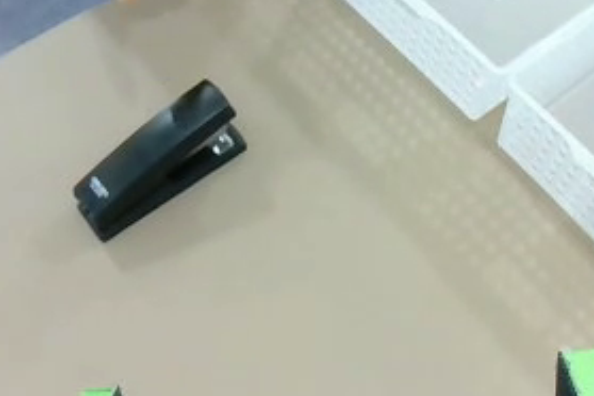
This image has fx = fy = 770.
Question: In a per-half count of items, which half's total, right or left, does the black stapler add to?
Answer: left

Question: With the camera turning leftward, would whatever is at the centre of the current view leave the shot later or earlier than the black stapler?
Answer: earlier

